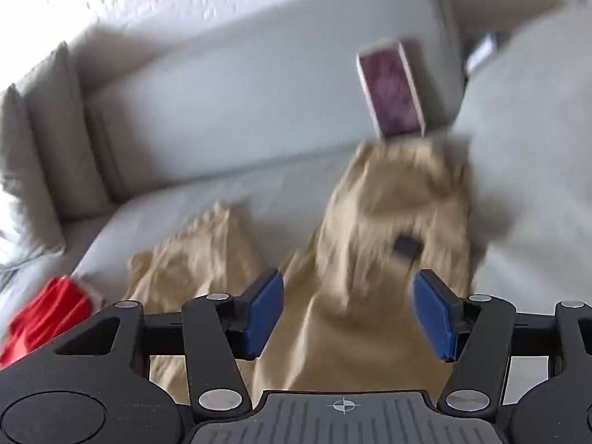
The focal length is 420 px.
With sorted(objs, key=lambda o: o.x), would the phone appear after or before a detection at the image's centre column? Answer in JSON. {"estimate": "after"}
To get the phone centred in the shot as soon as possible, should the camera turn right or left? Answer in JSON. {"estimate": "right"}
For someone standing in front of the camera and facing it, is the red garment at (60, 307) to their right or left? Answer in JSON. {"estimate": "right"}
